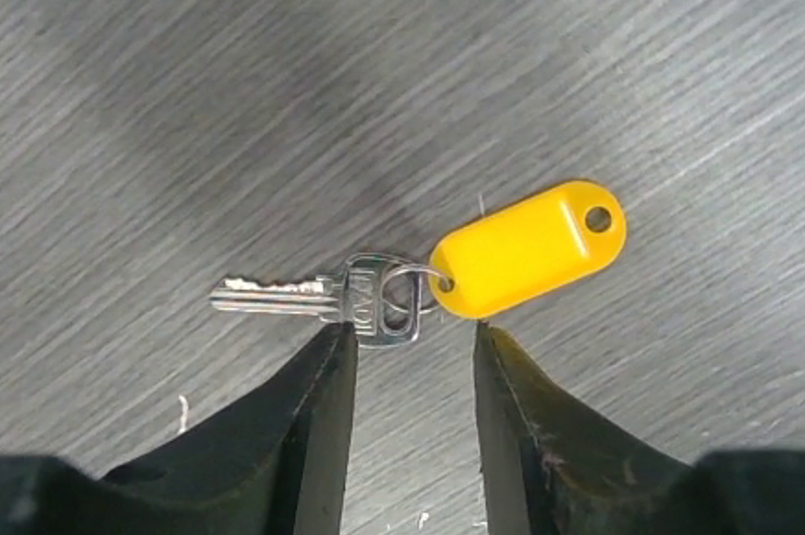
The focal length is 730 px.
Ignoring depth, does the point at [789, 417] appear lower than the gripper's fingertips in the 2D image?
Yes.
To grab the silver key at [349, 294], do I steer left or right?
Hmm, left.
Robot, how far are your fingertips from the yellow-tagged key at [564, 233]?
0.049 metres, roughly.
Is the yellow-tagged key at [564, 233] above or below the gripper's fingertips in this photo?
The yellow-tagged key at [564, 233] appears above the gripper's fingertips in the photo.
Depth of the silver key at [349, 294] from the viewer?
Roughly 0.182 metres from the viewpoint.
